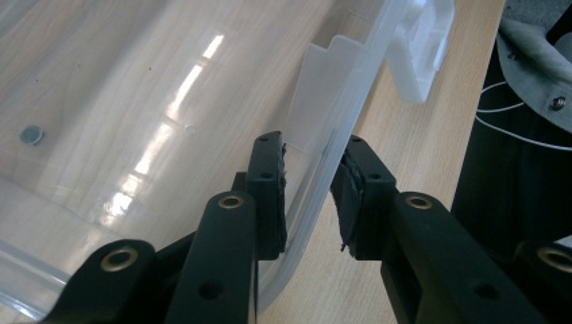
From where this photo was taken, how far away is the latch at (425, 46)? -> approximately 146 millimetres
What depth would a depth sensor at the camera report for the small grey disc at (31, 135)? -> approximately 171 millimetres
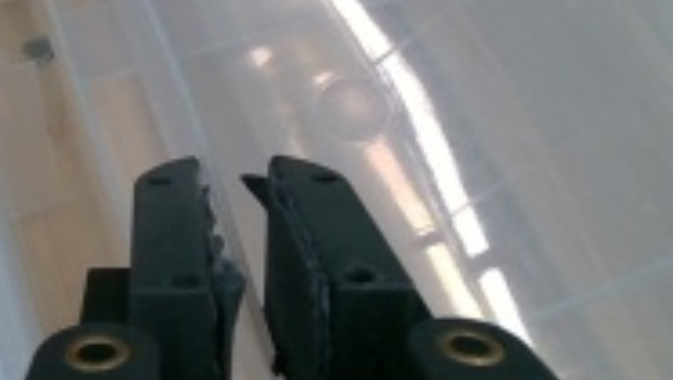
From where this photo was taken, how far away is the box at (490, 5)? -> approximately 322 millimetres
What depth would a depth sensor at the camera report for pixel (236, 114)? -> approximately 282 millimetres
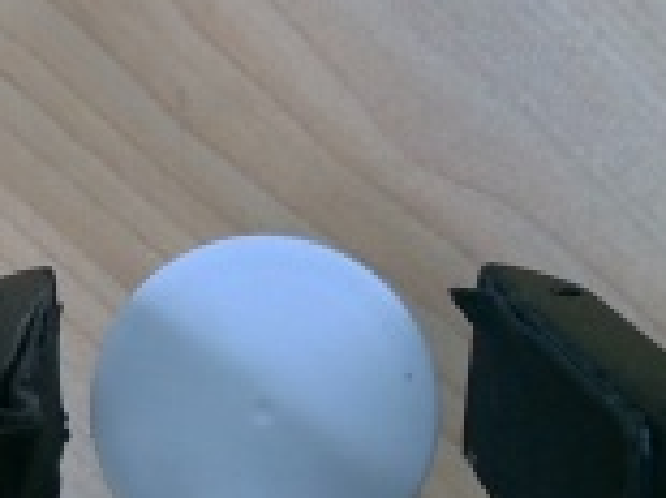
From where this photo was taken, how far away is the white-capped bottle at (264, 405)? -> approximately 87 millimetres
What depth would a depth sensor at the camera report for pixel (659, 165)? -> approximately 168 millimetres
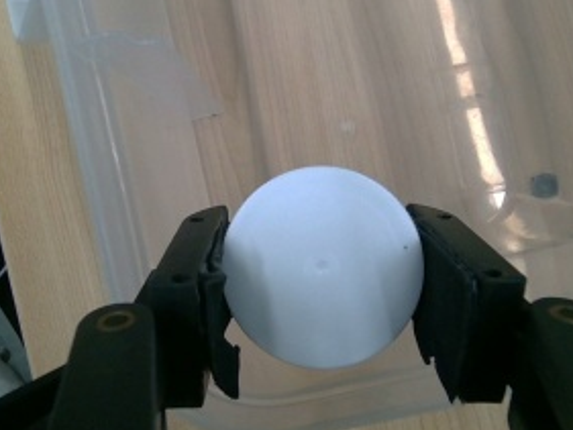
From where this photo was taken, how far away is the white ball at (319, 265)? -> approximately 87 millimetres
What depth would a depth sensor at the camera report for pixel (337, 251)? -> approximately 87 millimetres
